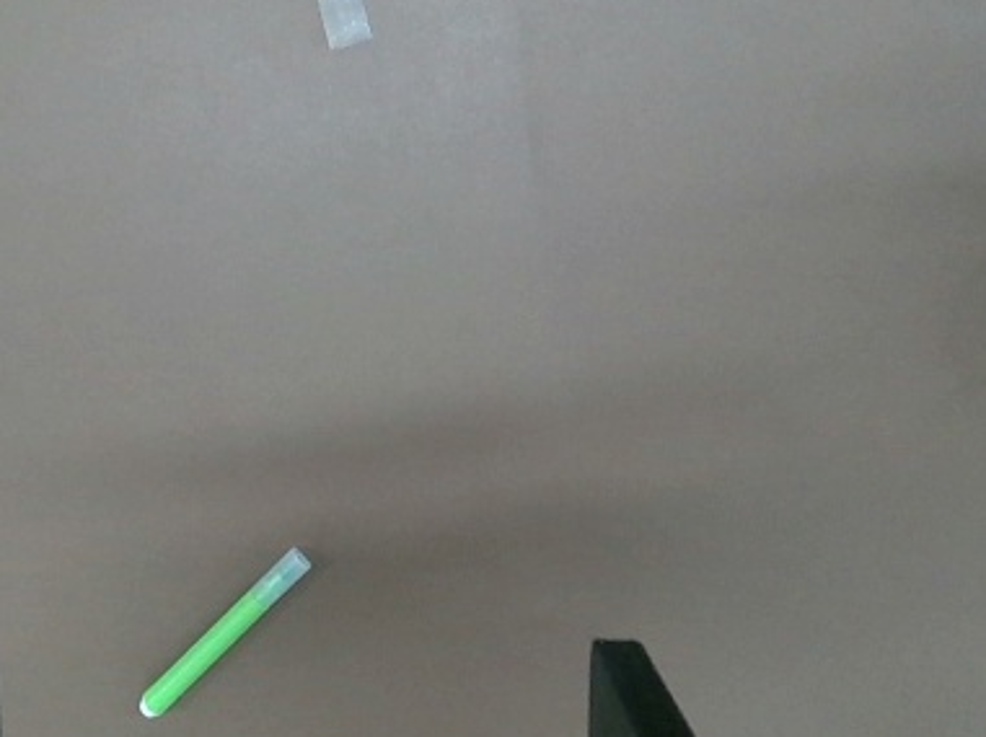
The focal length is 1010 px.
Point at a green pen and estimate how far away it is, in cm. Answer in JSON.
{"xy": [239, 619], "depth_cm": 57.0}
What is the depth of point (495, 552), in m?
0.57
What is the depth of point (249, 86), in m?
0.55
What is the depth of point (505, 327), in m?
0.56
